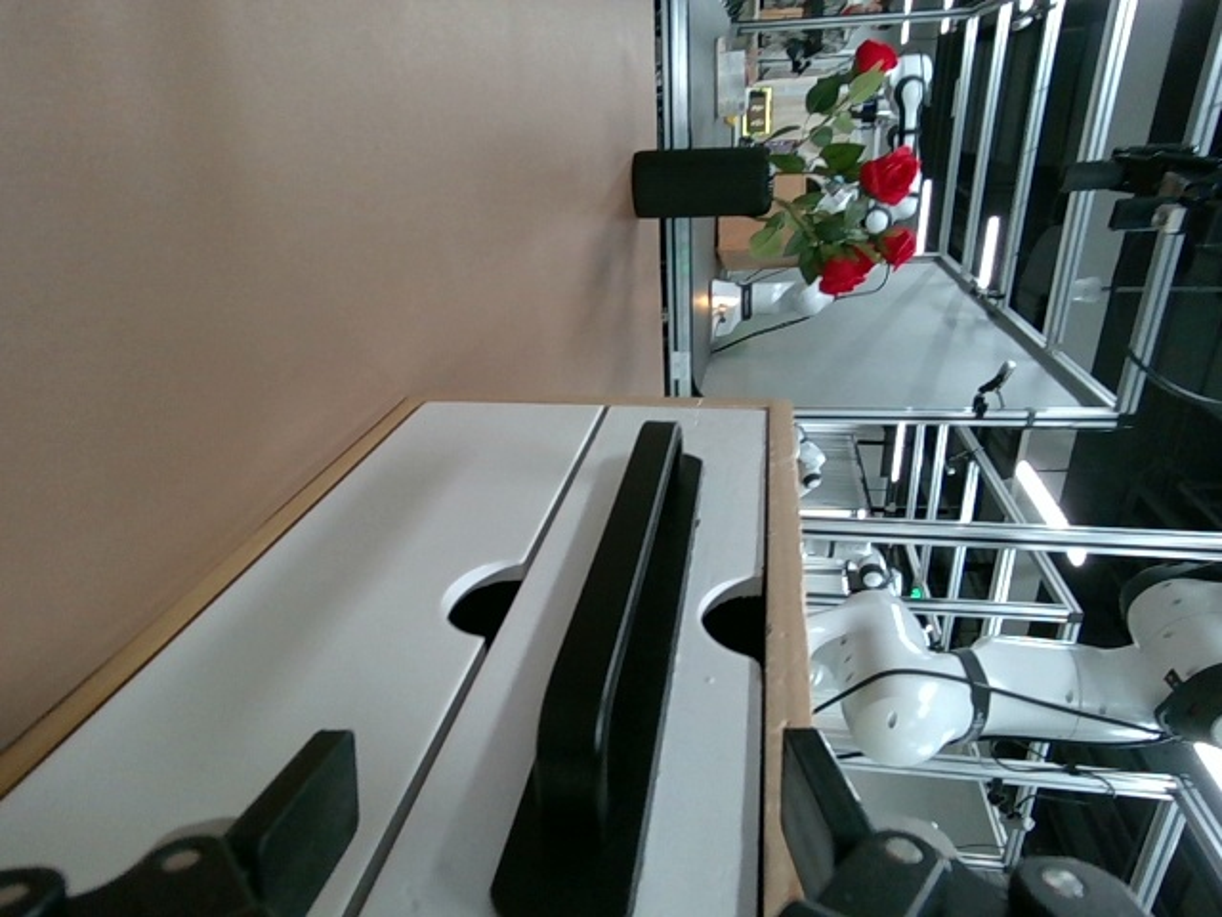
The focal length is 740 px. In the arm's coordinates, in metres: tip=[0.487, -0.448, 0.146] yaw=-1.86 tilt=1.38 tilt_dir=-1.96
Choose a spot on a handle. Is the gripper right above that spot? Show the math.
Handle: at (613, 667)
Where the gripper would land: (16, 694)
Offset right in the picture ≈ 0.008 m
Offset up in the picture ≈ 0.016 m
Picture right, in the arm's axes = (cos(yaw), sin(yaw)) = (cos(-1.86), sin(-1.86)) = (-0.285, -0.958)
Picture up, in the arm's axes = (-sin(yaw), cos(yaw)) = (0.958, -0.285)
Move = offset right × picture right + offset up × picture up = 0.008 × (-0.285, -0.958) + 0.016 × (0.958, -0.285) = (0.013, -0.012) m
Target = tip + move = (0.487, -0.448) + (0.013, -0.012) = (0.500, -0.460) m
Length of the move = √(0.013² + (-0.012)²) = 0.018 m
Lined up (within 0.02 m)? 0.018 < 0.02, so yes
